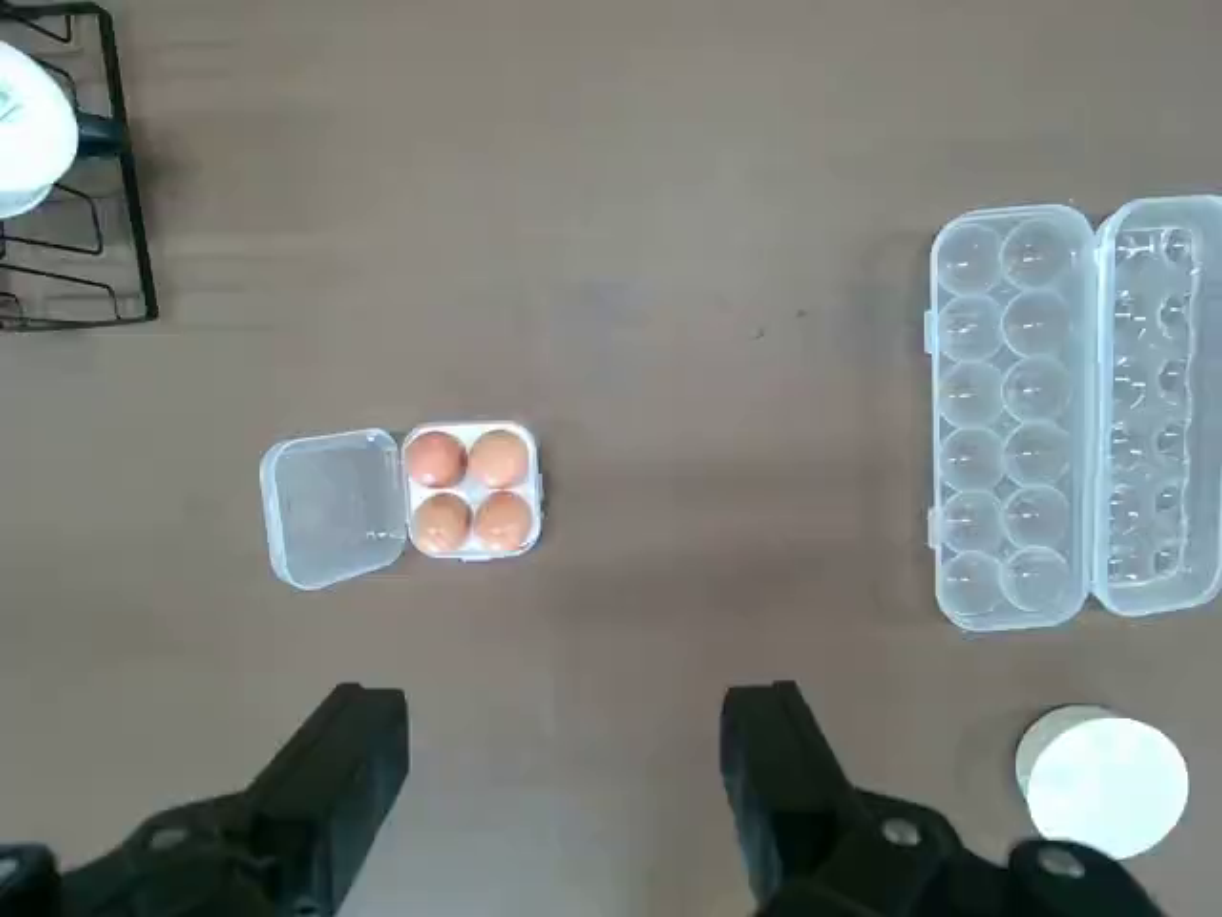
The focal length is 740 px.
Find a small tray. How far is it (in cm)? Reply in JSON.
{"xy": [1072, 339], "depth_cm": 52.7}
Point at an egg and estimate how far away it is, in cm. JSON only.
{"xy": [434, 453], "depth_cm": 52.9}
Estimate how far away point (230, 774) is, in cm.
63.6
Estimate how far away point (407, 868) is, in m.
0.64
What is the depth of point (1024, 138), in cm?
53.0
